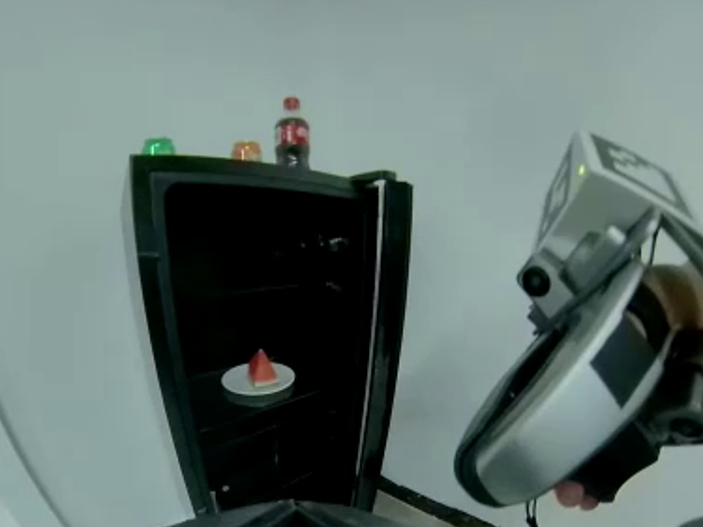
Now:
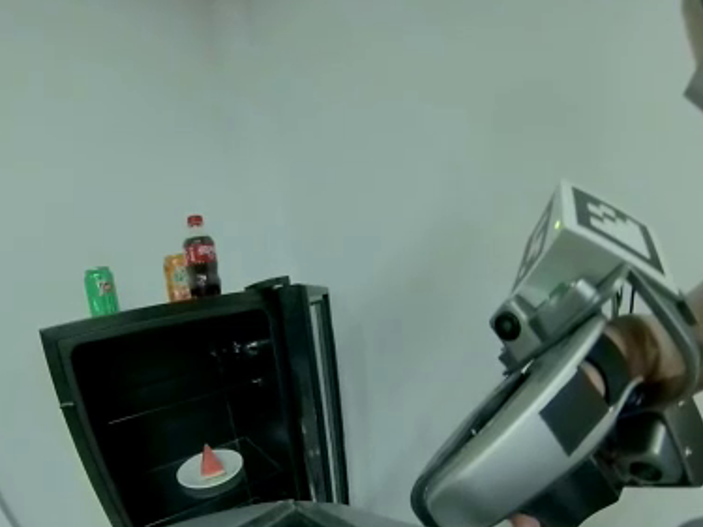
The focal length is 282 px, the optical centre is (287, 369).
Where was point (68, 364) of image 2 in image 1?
[158, 205]
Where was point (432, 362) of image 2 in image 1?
[479, 303]
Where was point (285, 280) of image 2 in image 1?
[387, 175]
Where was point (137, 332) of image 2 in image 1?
[240, 189]
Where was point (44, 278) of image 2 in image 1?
[85, 148]
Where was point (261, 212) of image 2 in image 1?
[317, 132]
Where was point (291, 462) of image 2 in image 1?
[354, 373]
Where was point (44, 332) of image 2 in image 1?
[136, 159]
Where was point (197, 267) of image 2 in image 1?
[291, 149]
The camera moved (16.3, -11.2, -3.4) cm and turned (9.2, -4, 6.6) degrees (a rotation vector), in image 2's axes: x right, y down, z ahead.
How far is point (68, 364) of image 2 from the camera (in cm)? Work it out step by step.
Match in image 1: (158, 205)
Lens distortion: too large to triangulate
Depth by eye ~ 33.3 cm
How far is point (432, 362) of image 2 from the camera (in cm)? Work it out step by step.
Match in image 1: (479, 303)
Lens distortion: too large to triangulate
Depth by eye ~ 66.6 cm
